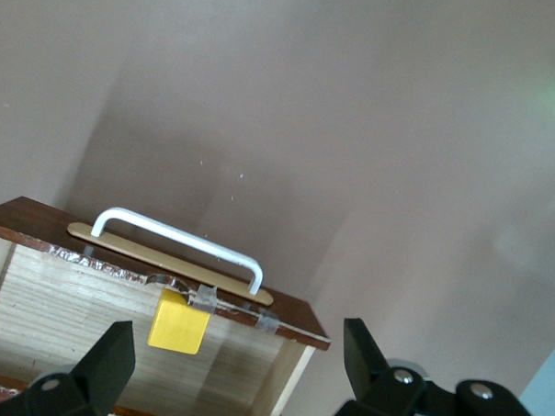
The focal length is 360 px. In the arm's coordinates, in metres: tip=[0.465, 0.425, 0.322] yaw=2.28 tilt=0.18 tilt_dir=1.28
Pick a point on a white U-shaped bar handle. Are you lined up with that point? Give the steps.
White U-shaped bar handle: at (123, 214)
Where the gripper would land: (229, 179)
Error right in the image: about -0.096 m
Error up in the image: about 0.003 m
Image right, in the arm's axes = (cos(yaw), sin(yaw)) = (cos(2.28), sin(2.28)) = (-0.651, 0.759)
Image up, in the arm's axes = (-sin(yaw), cos(yaw)) = (-0.759, -0.651)
Move = error right * image right + error up * image up = -0.096 * (-0.651, 0.759) + 0.003 * (-0.759, -0.651) = (0.060, -0.075) m
New position = tip + move = (0.465, 0.425) + (0.060, -0.075) = (0.525, 0.350) m
Distance to move = sqrt(0.060^2 + (-0.075)^2) = 0.096 m
Lined up (within 0.02 m)? 0.096 >= 0.02, so no
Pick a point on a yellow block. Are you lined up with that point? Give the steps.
Yellow block: at (178, 329)
Where the gripper would land: (229, 179)
Error right in the image: about -0.053 m
Error up in the image: about -0.103 m
Image right, in the arm's axes = (cos(yaw), sin(yaw)) = (cos(2.28), sin(2.28)) = (-0.651, 0.759)
Image up, in the arm's axes = (-sin(yaw), cos(yaw)) = (-0.759, -0.651)
Move = error right * image right + error up * image up = -0.053 * (-0.651, 0.759) + (-0.103) * (-0.759, -0.651) = (0.113, 0.027) m
New position = tip + move = (0.465, 0.425) + (0.113, 0.027) = (0.578, 0.452) m
Distance to move = sqrt(0.113^2 + 0.027^2) = 0.116 m
Lined up (within 0.02 m)? 0.116 >= 0.02, so no
